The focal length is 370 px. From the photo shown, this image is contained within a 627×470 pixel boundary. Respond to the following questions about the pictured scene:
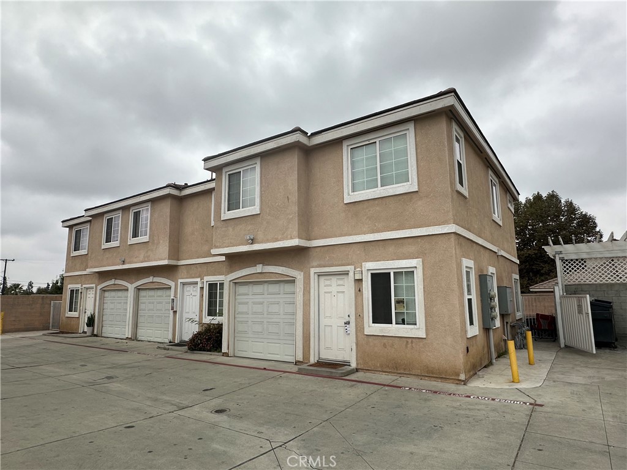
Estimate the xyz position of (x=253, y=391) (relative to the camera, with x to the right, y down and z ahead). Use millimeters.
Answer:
(-1196, 3134, 7449)

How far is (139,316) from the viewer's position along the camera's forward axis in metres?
16.1

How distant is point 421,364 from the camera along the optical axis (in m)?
7.92

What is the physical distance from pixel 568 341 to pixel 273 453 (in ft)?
38.2

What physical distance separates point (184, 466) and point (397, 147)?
24.7 feet

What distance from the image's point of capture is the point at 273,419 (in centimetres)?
579

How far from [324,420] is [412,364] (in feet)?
10.1

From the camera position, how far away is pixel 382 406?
627cm

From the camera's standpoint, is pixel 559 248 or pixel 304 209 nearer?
pixel 304 209

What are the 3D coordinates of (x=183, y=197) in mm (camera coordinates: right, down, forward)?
(-5300, -1534, 15148)

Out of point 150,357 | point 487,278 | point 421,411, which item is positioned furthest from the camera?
point 150,357

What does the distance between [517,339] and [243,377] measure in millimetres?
9029

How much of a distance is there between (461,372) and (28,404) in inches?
320

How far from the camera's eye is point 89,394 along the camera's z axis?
7398 mm

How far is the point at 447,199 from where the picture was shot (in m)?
8.05

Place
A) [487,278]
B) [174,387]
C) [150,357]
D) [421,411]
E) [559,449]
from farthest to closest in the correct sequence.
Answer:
[150,357] → [487,278] → [174,387] → [421,411] → [559,449]

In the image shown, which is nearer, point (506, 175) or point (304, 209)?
point (304, 209)

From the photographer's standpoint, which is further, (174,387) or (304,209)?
(304,209)

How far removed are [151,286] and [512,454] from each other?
47.7ft

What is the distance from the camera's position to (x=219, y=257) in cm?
1352

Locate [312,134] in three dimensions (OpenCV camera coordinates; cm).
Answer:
(-2, -272, 1011)

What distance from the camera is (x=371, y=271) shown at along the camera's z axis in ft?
29.1

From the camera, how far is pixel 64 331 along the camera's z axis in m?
20.0
